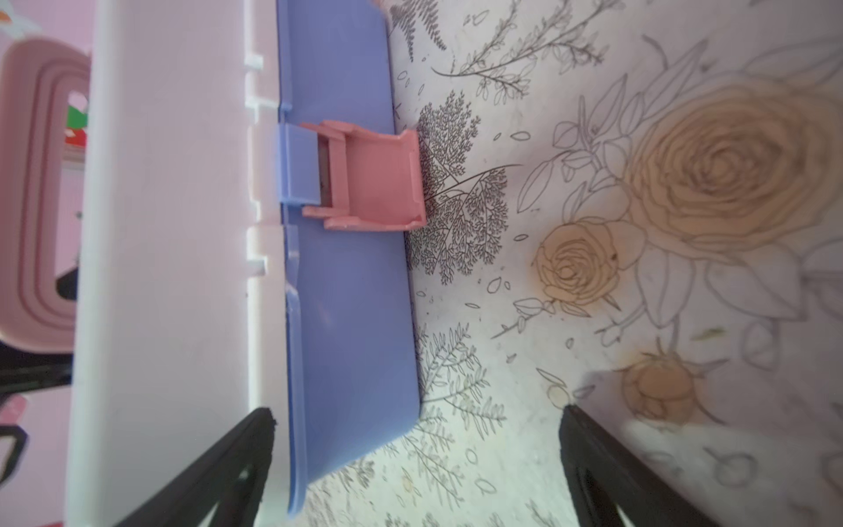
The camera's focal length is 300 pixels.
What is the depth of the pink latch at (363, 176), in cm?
14.1
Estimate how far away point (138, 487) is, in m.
0.089
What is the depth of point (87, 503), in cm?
8.3
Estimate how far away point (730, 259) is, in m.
0.072
